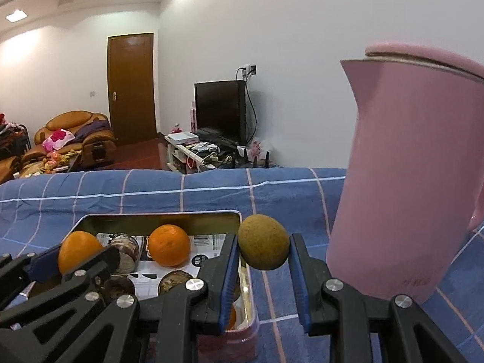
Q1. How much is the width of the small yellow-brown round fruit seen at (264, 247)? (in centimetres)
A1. roughly 2.6 centimetres

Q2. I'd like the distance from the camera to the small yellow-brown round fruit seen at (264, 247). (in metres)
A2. Approximately 0.107 metres.

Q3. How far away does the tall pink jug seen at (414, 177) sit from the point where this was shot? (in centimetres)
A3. 12.6 centimetres, roughly.

